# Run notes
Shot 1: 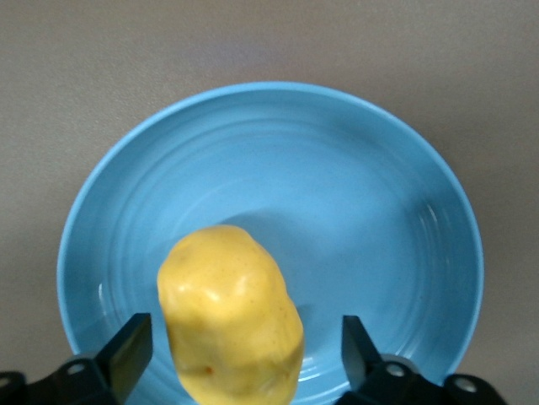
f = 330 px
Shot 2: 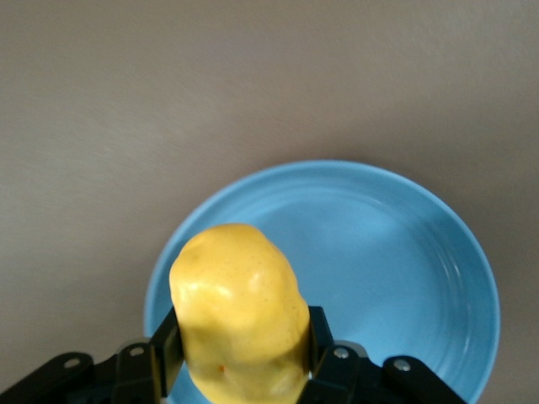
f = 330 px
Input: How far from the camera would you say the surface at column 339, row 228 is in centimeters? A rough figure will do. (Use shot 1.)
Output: 17 centimeters.
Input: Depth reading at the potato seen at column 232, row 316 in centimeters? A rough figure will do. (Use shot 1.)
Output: 13 centimeters.
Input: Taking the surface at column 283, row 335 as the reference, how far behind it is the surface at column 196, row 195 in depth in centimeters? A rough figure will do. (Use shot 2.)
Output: 7 centimeters.
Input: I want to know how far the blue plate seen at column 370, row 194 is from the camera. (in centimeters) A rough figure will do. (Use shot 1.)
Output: 16 centimeters.
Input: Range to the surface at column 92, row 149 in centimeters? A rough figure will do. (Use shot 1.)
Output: 16 centimeters.
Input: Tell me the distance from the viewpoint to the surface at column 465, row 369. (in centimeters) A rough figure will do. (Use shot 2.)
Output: 19 centimeters.
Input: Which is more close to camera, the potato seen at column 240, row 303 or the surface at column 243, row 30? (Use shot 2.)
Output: The potato seen at column 240, row 303.
